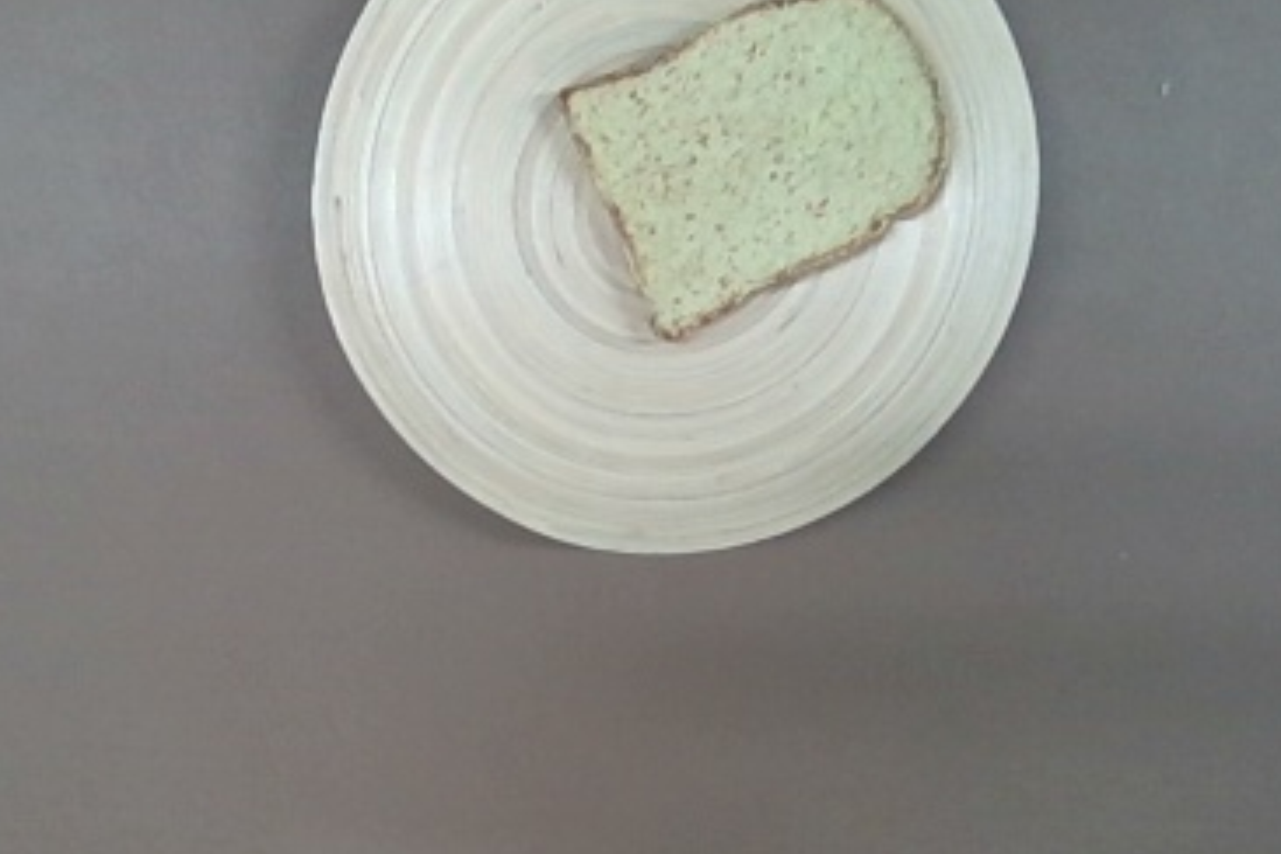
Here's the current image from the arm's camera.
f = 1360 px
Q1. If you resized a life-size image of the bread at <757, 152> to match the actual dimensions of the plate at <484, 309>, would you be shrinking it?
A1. no

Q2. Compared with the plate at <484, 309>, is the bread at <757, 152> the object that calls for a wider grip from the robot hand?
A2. no

